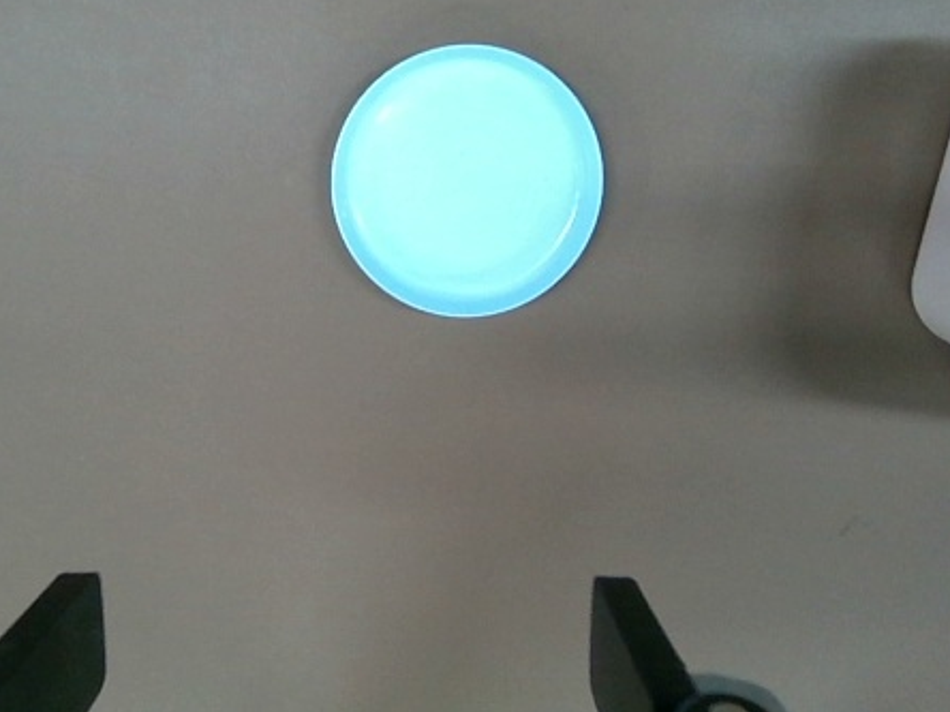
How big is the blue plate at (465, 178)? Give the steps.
Real span ≈ 18.4 cm
Edges: (467, 45), (467, 315)
Span in pixels = 315 − 45 = 270 px
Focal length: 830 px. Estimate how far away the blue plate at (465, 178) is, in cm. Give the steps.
Distance = focal length × real span / span in pixels = 830 × 18.4 / 270 = 56.6 cm
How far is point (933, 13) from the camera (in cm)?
54.5
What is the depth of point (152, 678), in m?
0.686
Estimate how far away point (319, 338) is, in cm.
61.5
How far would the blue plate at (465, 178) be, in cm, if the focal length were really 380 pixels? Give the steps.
Distance = focal length × real span / span in pixels = 380 × 18.4 / 270 = 25.9 cm
